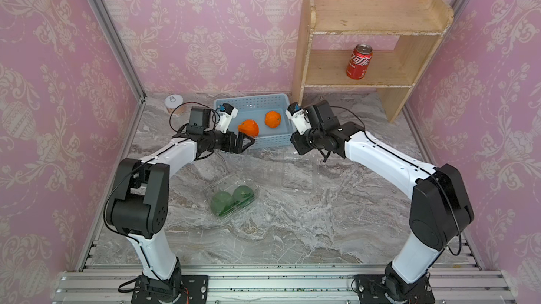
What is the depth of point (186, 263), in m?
0.80
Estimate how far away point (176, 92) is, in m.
1.25
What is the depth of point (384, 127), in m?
1.11
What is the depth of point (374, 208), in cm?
90.7
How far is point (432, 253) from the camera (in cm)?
52.3
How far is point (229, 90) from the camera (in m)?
1.25
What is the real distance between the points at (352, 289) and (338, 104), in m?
0.70
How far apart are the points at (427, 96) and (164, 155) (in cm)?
105.4
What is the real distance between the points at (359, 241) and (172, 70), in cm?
95.0
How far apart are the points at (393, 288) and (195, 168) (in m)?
0.69
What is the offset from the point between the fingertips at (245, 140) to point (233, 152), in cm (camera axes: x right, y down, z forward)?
-3.3, 3.0, -9.0
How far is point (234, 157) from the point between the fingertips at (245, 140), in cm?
12.0
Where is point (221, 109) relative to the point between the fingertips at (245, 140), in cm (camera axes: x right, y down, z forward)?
-7.1, -10.1, -7.1
